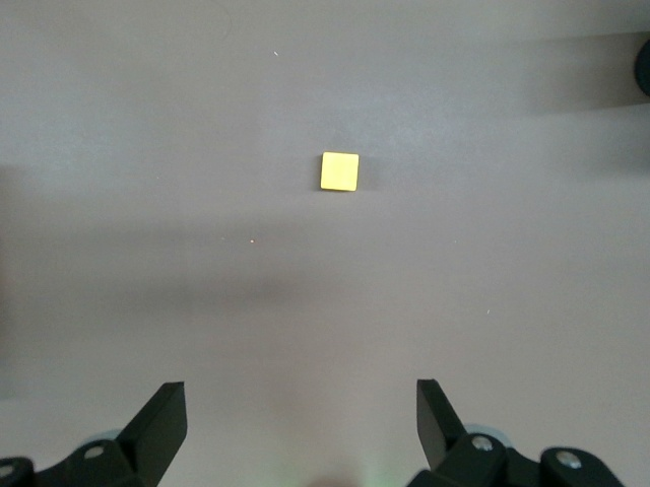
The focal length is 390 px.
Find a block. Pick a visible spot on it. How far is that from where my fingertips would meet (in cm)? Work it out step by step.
Where the fingertips would meet: pixel (301, 388), depth ≈ 16.4 cm
Block: pixel (339, 172), depth ≈ 54.9 cm
Forward = object depth − fingertip depth = 54.9 − 16.4 = 38.5 cm
Right of the fingertips ≈ 2.8 cm
Down from the fingertips ≈ -16.0 cm
Straight-line distance = √(forward² + right² + down²) = √(38.5² + 2.8² + (-16.0)²) = 41.8 cm
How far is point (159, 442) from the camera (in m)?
0.127
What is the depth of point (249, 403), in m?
0.661
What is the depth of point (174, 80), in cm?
56.3
